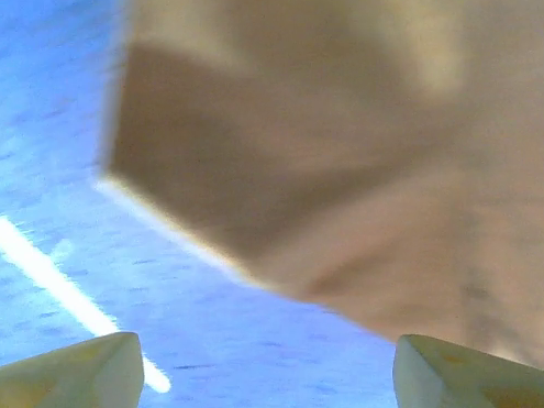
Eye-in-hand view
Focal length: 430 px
(1) From the camera, how far is pixel [90, 264]? Answer in cm. Tell me briefly.
Solution: Its depth is about 13.9 centimetres.
(2) How much distance lies between pixel [97, 30] and pixel [303, 147], point to point? Answer in cm. Tell me briefly.
Solution: 7.3 centimetres
(3) Range to pixel [390, 1]? Answer in cm. Tell me briefly.
Solution: 13.7 centimetres.
